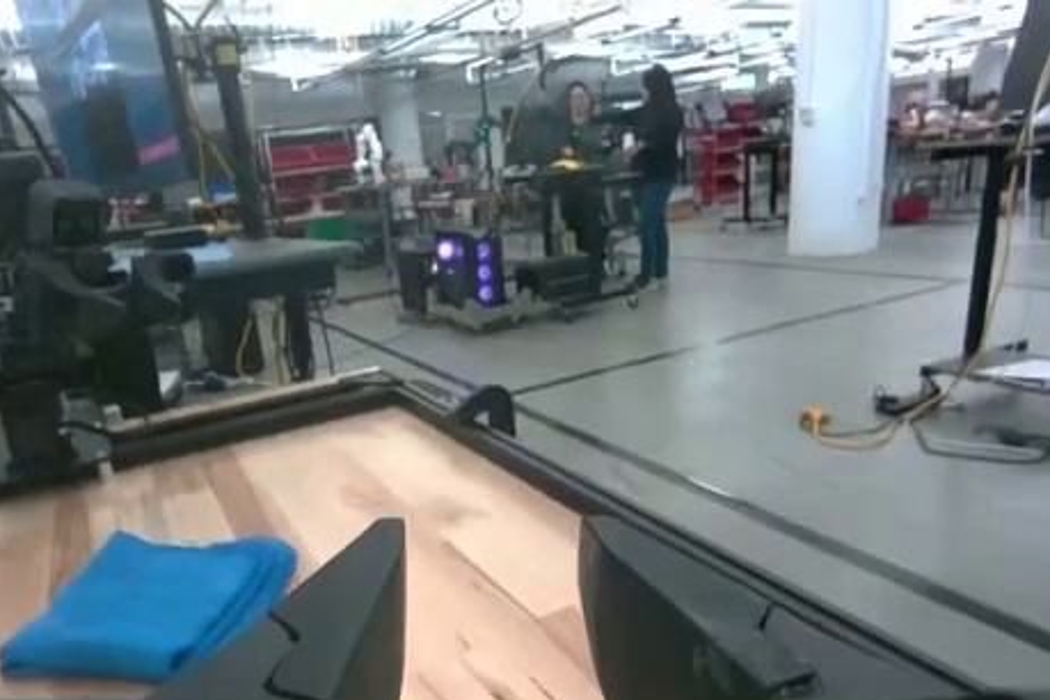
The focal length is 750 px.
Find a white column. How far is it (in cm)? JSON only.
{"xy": [842, 49], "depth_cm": 516.2}
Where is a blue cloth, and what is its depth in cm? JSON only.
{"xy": [156, 602], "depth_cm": 46.1}
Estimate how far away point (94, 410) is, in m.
0.821
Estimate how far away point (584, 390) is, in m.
3.717
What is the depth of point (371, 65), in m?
5.811
